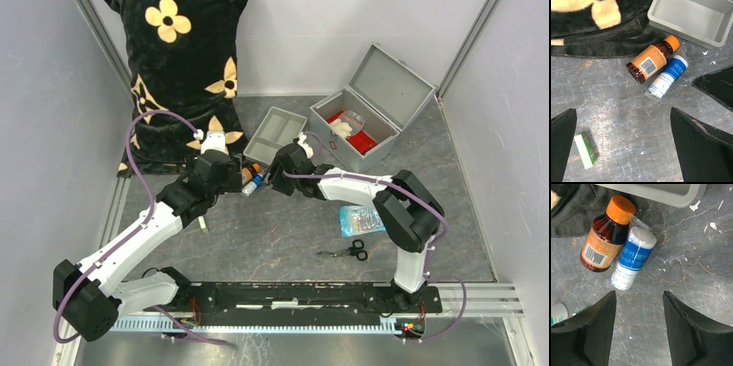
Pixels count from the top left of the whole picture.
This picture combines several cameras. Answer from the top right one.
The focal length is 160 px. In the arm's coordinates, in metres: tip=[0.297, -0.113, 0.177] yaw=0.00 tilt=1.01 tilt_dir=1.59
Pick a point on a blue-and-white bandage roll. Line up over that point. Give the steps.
Blue-and-white bandage roll: pixel (668, 75)
Spot straight below the gripper: (626, 112)
Gap right in the picture ≈ 0.074 m
Gap up in the picture ≈ 0.062 m
Picture right, in the arm's axes = (cos(yaw), sin(yaw)) = (cos(0.00), sin(0.00)) = (1.000, 0.000)
Picture up, in the arm's axes = (-sin(yaw), cos(yaw)) = (0.000, 1.000)
Move = gap right × picture right + gap up × picture up = 0.074 × (1.000, 0.000) + 0.062 × (0.000, 1.000) = (0.074, 0.062) m
Target = tip + move = (0.297, -0.113) + (0.074, 0.062) = (0.371, -0.051) m
Distance to move = √(0.074² + 0.062²) = 0.097 m
Lined up before moving (within 0.02 m)? 0.097 ≥ 0.02, so no
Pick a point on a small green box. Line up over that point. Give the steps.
Small green box: pixel (585, 149)
Spot straight below the gripper: (626, 112)
Gap right in the picture ≈ -0.070 m
Gap up in the picture ≈ -0.062 m
Picture right, in the arm's axes = (cos(yaw), sin(yaw)) = (cos(0.00), sin(0.00)) = (1.000, 0.000)
Picture up, in the arm's axes = (-sin(yaw), cos(yaw)) = (0.000, 1.000)
Move = gap right × picture right + gap up × picture up = -0.070 × (1.000, 0.000) + (-0.062) × (0.000, 1.000) = (-0.070, -0.062) m
Target = tip + move = (0.297, -0.113) + (-0.070, -0.062) = (0.227, -0.175) m
Distance to move = √((-0.070)² + (-0.062)²) = 0.094 m
Lined up before moving (within 0.02 m)? 0.094 ≥ 0.02, so no
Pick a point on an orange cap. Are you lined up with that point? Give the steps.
Orange cap: pixel (672, 43)
Spot straight below the gripper: (626, 112)
Gap right in the picture ≈ 0.081 m
Gap up in the picture ≈ 0.118 m
Picture right, in the arm's axes = (cos(yaw), sin(yaw)) = (cos(0.00), sin(0.00)) = (1.000, 0.000)
Picture up, in the arm's axes = (-sin(yaw), cos(yaw)) = (0.000, 1.000)
Move = gap right × picture right + gap up × picture up = 0.081 × (1.000, 0.000) + 0.118 × (0.000, 1.000) = (0.081, 0.118) m
Target = tip + move = (0.297, -0.113) + (0.081, 0.118) = (0.378, 0.005) m
Distance to move = √(0.081² + 0.118²) = 0.143 m
Lined up (within 0.02 m)? 0.143 ≥ 0.02, so no
